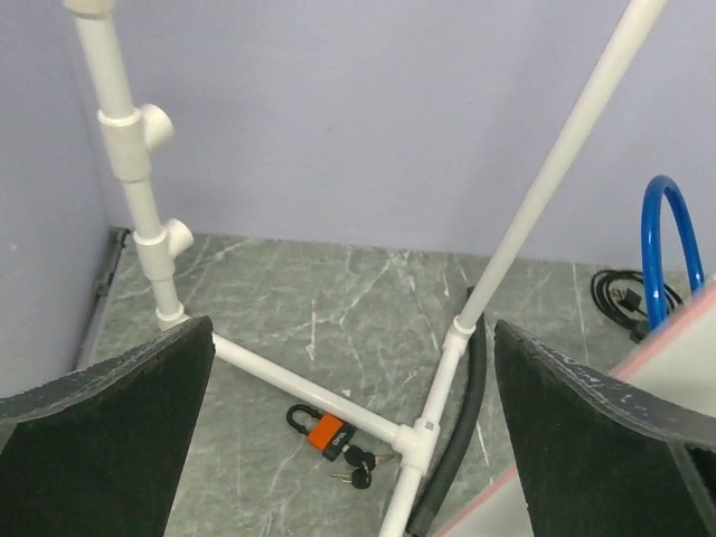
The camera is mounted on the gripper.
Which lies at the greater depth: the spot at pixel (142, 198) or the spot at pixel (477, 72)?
Farther: the spot at pixel (477, 72)
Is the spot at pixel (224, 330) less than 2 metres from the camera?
yes
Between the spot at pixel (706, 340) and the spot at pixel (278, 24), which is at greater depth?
The spot at pixel (278, 24) is further away.
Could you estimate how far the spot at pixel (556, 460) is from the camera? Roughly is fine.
Approximately 0.10 metres.
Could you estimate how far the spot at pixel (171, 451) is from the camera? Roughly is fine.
About 0.12 metres from the camera.
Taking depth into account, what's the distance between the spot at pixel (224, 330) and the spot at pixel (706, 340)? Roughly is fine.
Around 0.64 metres.
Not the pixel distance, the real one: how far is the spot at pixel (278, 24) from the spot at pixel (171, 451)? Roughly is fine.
Just about 0.55 metres.
